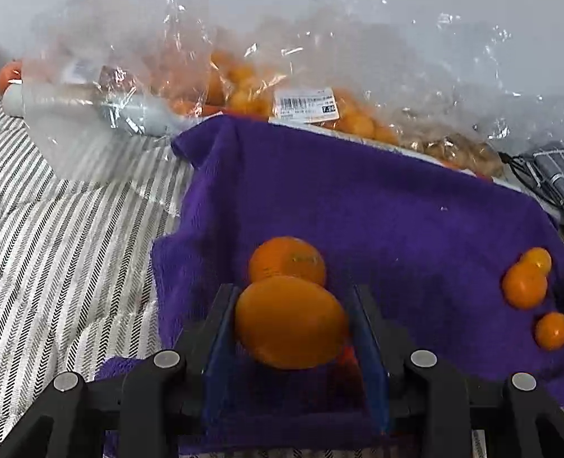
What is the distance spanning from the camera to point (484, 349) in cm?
19.6

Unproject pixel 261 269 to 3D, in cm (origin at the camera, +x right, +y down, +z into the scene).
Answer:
(-1.0, 2.0, 17.1)

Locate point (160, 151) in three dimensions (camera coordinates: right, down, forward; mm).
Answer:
(-95, -59, 253)

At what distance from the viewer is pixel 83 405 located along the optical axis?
0.06 meters

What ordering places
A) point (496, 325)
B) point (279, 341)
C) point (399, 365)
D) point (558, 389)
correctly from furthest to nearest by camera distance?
1. point (496, 325)
2. point (558, 389)
3. point (279, 341)
4. point (399, 365)

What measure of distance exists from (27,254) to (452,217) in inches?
12.97

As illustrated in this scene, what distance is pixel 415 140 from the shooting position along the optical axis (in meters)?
0.33

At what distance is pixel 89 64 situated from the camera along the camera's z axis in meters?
0.23

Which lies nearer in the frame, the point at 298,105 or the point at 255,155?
the point at 255,155

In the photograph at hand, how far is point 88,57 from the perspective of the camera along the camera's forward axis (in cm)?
23.1

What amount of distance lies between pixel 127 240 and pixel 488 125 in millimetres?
354

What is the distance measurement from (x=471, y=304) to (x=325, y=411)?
0.460 ft

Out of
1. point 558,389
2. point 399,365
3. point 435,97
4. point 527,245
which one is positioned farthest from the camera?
point 435,97

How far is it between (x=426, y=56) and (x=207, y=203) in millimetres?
292

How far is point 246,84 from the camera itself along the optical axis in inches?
11.26

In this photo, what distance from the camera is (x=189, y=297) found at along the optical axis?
5.60 inches

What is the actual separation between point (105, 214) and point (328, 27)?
0.27 metres

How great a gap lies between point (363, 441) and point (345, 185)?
0.19 m

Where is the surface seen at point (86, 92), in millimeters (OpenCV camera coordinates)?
(-158, -106, 229)

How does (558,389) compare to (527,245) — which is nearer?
(558,389)

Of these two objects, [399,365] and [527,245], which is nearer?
[399,365]

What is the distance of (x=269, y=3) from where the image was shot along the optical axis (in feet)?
1.00

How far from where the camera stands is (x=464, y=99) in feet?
1.07
